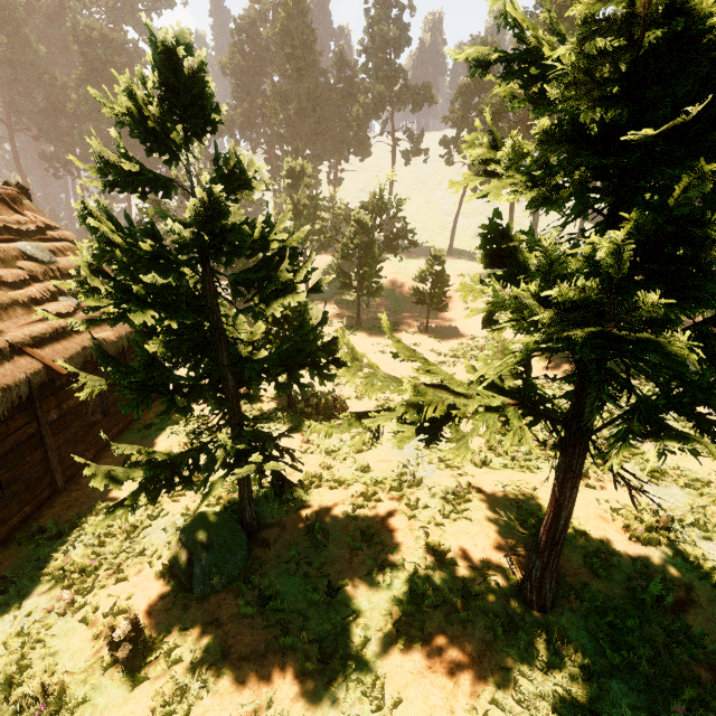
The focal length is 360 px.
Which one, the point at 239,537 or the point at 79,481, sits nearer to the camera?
the point at 239,537

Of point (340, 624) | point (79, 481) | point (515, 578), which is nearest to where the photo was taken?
point (340, 624)

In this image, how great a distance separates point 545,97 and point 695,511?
391 inches

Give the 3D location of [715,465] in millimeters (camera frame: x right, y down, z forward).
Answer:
(10452, 3157, 10469)

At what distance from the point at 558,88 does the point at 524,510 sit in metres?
8.42

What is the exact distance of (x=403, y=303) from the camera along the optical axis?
1407 inches

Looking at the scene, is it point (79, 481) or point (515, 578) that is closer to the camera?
point (515, 578)

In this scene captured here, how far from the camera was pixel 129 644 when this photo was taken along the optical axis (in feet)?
18.6

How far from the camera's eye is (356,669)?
224 inches

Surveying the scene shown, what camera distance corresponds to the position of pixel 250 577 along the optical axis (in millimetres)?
7020

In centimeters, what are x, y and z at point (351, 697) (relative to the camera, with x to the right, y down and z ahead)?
(-9, 514, 542)

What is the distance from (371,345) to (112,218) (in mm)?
19416

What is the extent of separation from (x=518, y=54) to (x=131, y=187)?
17.8 ft

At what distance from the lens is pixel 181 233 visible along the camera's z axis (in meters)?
4.54

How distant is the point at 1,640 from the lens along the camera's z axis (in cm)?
609

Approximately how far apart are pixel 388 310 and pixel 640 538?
2851 centimetres

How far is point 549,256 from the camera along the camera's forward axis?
9.20ft

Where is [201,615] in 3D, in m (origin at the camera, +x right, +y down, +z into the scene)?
(-2.82, 4.66, 6.47)

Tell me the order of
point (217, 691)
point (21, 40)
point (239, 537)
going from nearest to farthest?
1. point (217, 691)
2. point (239, 537)
3. point (21, 40)

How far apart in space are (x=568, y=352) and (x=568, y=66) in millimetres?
18390

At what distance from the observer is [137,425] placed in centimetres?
1294

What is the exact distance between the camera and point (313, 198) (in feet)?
120

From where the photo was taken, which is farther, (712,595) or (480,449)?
(480,449)
